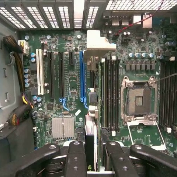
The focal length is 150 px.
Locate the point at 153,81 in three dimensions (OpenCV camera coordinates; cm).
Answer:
(13.3, -1.4, 29.9)

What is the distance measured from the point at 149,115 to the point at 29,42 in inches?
11.16

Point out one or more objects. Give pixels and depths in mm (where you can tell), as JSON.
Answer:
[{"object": "motherboard", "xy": [73, 85], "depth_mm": 290}, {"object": "gpu", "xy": [90, 136]}]

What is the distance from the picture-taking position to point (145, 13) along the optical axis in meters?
0.260

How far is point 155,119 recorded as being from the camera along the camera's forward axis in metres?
0.306

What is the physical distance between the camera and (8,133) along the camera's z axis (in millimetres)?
186

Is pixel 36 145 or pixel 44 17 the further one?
pixel 36 145

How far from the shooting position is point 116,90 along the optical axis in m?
0.295

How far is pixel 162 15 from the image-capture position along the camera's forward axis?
0.274m

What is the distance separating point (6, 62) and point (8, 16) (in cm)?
6.9

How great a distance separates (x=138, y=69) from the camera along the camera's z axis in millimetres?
295

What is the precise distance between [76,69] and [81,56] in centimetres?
2.6

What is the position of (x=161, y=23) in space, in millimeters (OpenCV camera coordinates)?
(145, -130, 291)

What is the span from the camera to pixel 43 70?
28.0cm

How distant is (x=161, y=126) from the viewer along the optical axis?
0.302 metres

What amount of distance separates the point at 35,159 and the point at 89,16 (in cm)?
20.6

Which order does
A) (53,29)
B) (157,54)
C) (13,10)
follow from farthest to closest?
(157,54) > (53,29) > (13,10)

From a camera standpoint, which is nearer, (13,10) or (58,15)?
(13,10)
